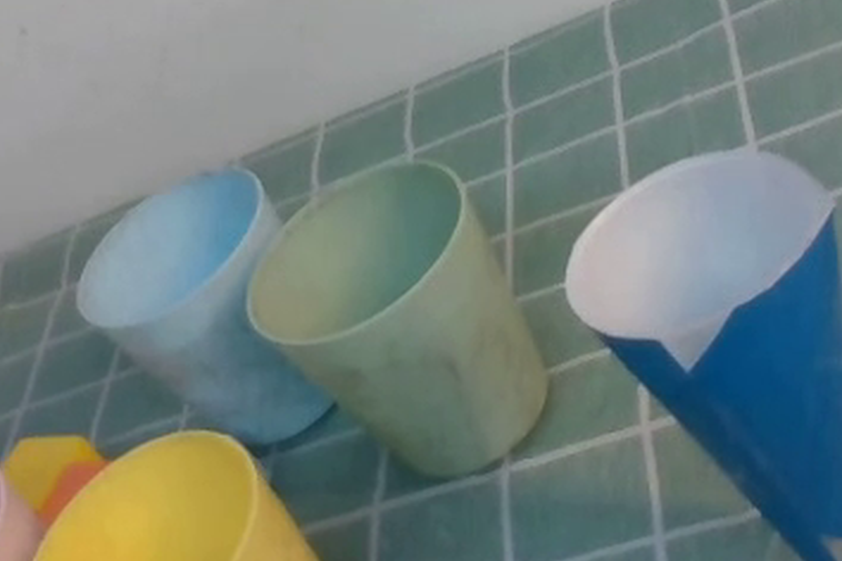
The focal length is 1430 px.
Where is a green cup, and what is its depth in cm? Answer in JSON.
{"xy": [441, 374], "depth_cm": 44.3}
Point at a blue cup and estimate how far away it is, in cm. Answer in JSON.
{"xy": [705, 274], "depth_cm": 34.1}
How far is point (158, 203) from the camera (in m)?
0.547
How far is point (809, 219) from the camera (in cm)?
30.7
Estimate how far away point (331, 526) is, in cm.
50.0
